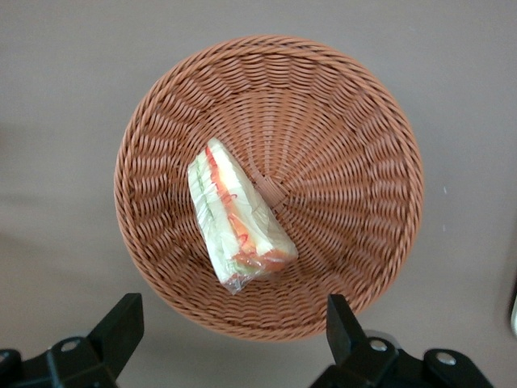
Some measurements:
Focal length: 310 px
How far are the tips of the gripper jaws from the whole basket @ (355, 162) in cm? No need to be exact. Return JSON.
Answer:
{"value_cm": 21}
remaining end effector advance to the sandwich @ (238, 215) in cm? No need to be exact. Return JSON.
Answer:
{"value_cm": 9}
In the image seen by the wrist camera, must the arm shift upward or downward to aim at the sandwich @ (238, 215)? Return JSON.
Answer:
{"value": "up"}
